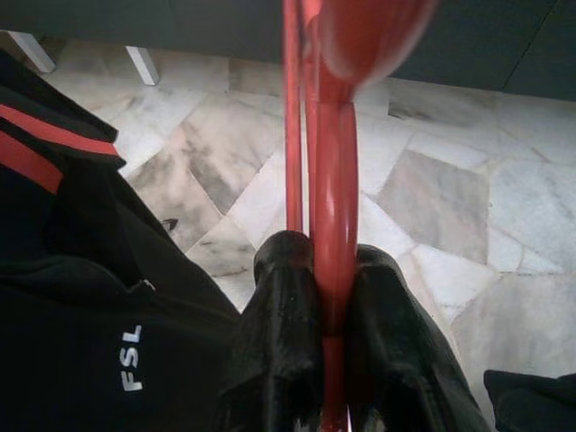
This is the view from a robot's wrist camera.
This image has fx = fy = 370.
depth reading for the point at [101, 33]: 92.2 cm
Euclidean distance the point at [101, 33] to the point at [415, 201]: 88.9 cm
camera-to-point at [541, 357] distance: 72.9 cm
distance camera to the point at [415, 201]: 90.0 cm
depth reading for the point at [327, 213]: 7.0 cm
